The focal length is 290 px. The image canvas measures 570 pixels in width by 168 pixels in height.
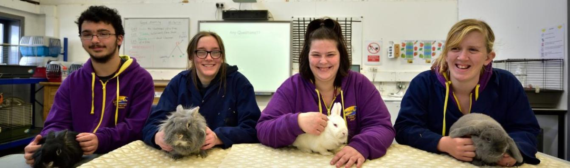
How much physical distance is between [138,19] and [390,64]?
4.45 m

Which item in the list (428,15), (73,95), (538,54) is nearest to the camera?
(73,95)

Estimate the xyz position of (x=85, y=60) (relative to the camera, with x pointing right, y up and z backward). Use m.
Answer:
(-3.69, 0.44, -5.42)

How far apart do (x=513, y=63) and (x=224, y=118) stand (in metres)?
3.79

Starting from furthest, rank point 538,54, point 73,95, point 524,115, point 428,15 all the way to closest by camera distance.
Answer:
point 428,15
point 538,54
point 73,95
point 524,115

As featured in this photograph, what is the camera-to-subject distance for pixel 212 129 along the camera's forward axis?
65.0 inches

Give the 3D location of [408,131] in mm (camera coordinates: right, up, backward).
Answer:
(631, -240, -1486)

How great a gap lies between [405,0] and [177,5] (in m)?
3.93

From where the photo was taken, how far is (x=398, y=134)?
1.56m

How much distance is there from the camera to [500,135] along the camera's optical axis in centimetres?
115

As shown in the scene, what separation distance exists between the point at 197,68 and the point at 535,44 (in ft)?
12.8

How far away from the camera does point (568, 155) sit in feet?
9.38

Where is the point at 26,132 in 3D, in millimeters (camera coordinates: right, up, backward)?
(-3495, -660, -3949)

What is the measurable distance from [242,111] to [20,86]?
16.7ft

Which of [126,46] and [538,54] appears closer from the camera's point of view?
[538,54]

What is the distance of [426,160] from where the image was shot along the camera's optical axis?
1.28 metres

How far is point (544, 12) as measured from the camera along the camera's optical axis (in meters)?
3.29

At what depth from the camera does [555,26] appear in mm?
3152

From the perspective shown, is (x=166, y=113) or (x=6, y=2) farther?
(x=6, y=2)

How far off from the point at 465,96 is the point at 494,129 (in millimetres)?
385

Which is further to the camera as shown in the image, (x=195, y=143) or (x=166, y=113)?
(x=166, y=113)

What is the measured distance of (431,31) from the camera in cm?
484

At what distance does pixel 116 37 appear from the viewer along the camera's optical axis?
1769 millimetres
